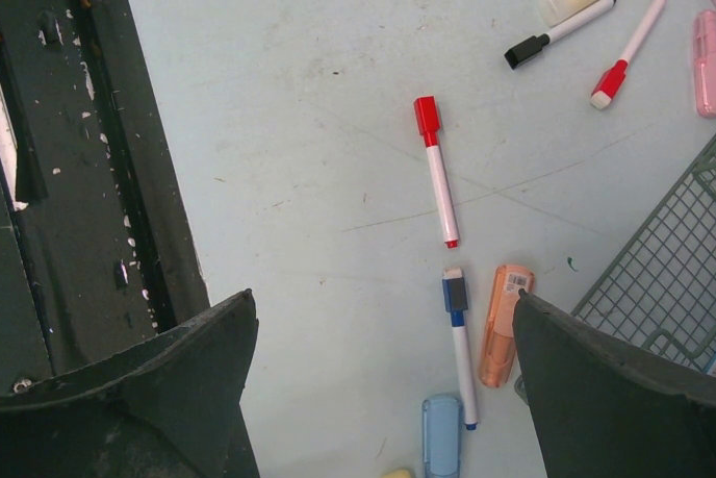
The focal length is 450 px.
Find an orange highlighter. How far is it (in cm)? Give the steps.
Pixel: (496, 341)
Edges: (487, 385), (517, 265)
Size in the image = sqrt((517 - 487)^2 + (385 - 265)^2) = 124 px
Physical size: about 8.5 cm
Distance from the camera = focal length * physical size / size in the image = 450 * 8.5 / 124 = 30.8 cm
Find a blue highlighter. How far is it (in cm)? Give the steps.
Pixel: (441, 406)
Edges: (424, 447), (460, 447)
Size in the image = 460 - 424 = 36 px
Physical size: about 2.4 cm
Distance from the camera = focal length * physical size / size in the image = 450 * 2.4 / 36 = 30.0 cm
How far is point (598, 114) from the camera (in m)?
0.344
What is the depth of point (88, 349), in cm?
26.7
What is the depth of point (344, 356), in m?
0.299
